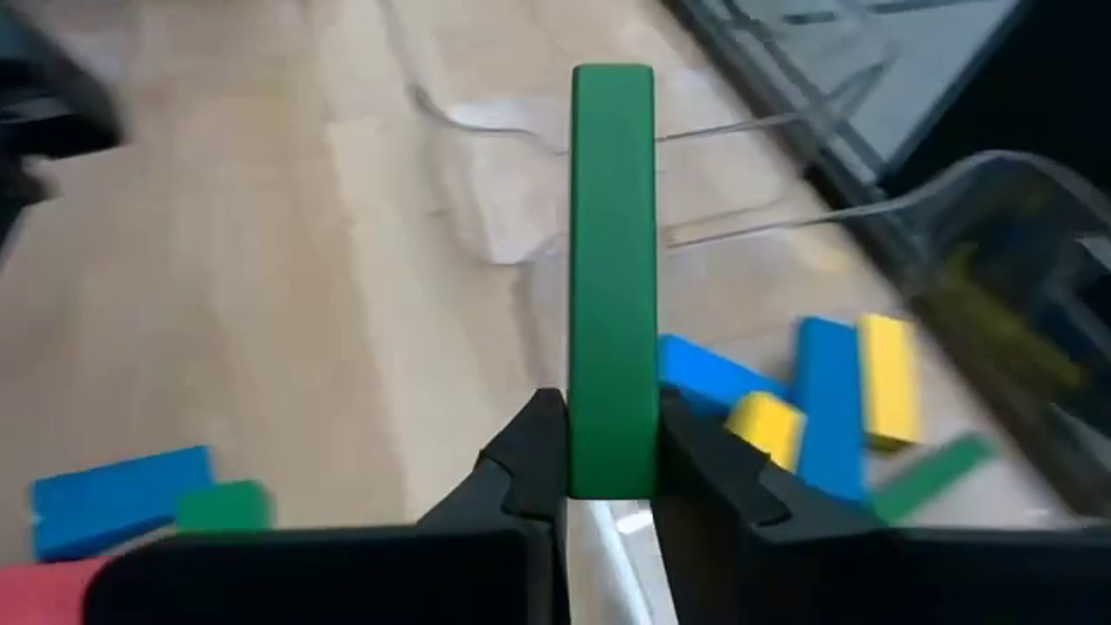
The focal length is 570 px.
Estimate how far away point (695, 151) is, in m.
0.401
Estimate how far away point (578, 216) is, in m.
0.097
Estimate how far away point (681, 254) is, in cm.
34.9
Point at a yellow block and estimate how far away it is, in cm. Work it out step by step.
Pixel: (766, 422)
Edge pixels: (737, 407), (798, 443)
Size in pixels = √((798 - 737)² + (443 - 407)²) = 71 px
True size ≈ 3.1 cm
Depth = focal length · true size / size in pixels = 570 · 3.1 / 71 = 24.9 cm
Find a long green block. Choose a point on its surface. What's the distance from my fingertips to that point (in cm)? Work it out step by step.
Where the fingertips would meet: pixel (611, 411), depth ≈ 10.9 cm
Long green block: pixel (611, 375), depth ≈ 9.3 cm
Ahead = object depth - fingertip depth = 9.3 - 10.9 = -1.6 cm
Right of the fingertips ≈ -0.1 cm
Down from the fingertips ≈ -0.9 cm
Straight-line distance = √(ahead² + right² + down²) = √((-1.6)² + (-0.1)² + (-0.9)²) = 1.8 cm
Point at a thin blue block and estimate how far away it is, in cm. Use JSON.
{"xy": [712, 381], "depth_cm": 26.4}
